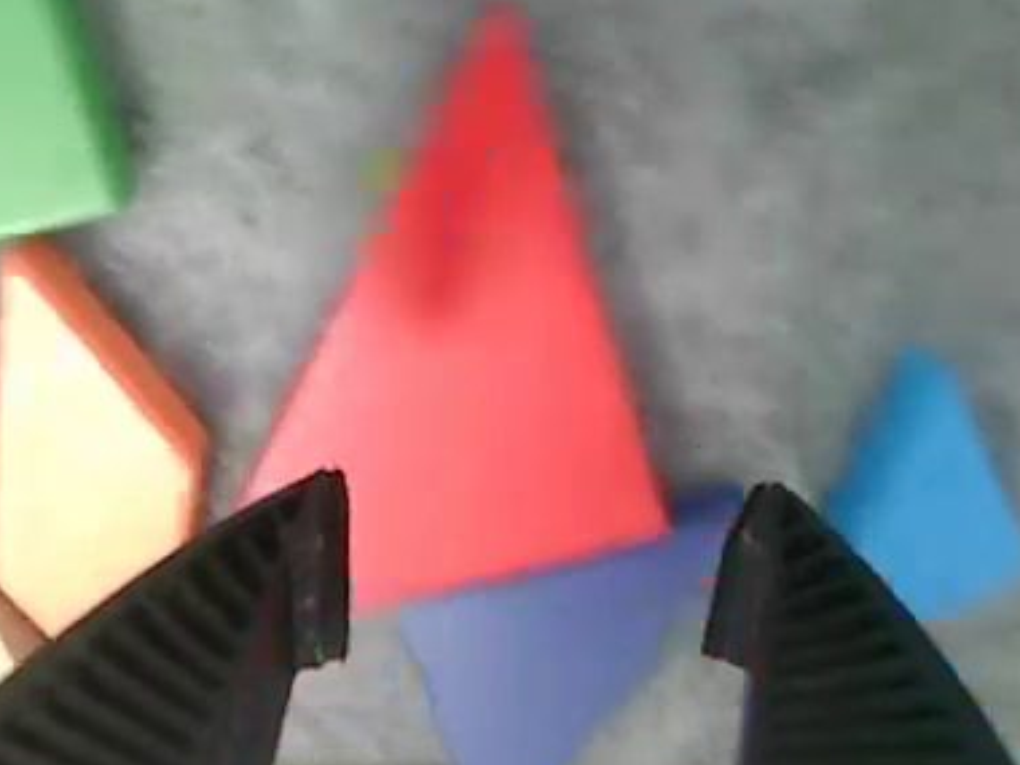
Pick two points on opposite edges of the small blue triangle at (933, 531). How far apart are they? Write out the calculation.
Physical size ≈ 2.9 cm
Opposite edges: (870, 405), (972, 609)
Size in pixels = sqrt((972 - 870)^2 + (609 - 405)^2) = 228 px
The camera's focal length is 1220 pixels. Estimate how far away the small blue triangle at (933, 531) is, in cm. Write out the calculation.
Depth = focal length * physical size / size in pixels = 1220 * 2.9 / 228 = 15.5 cm
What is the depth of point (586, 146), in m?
0.137
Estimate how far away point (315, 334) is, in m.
0.150
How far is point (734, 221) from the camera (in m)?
0.140
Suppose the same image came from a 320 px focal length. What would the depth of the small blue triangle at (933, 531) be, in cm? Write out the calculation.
Depth = focal length * physical size / size in pixels = 320 * 2.9 / 228 = 4.1 cm
